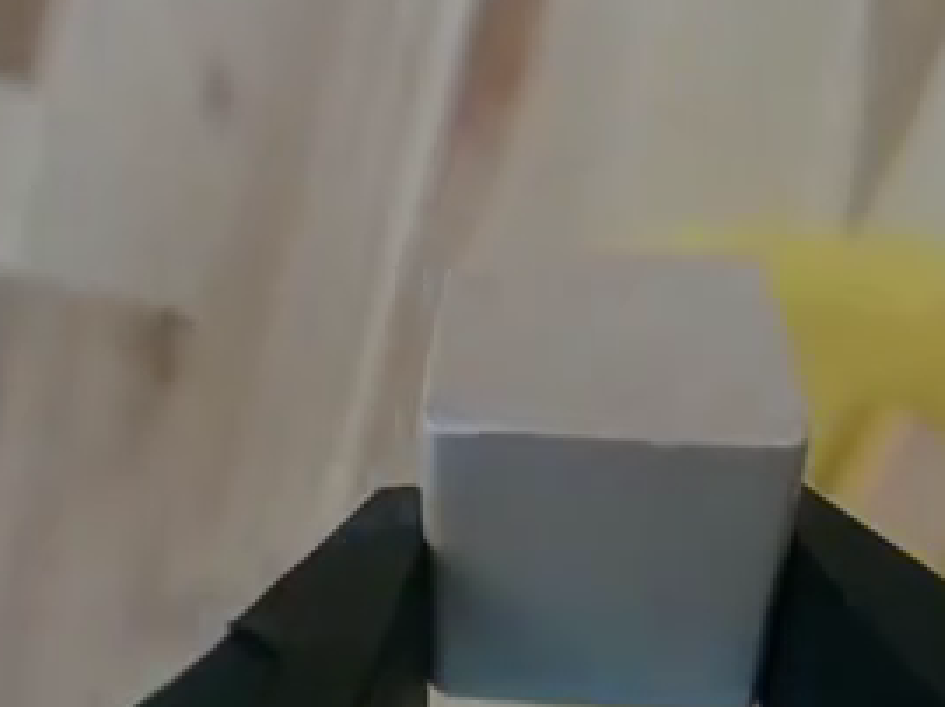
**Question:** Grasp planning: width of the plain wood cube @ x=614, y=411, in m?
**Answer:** 0.028 m

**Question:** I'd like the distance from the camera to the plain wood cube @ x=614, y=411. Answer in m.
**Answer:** 0.085 m

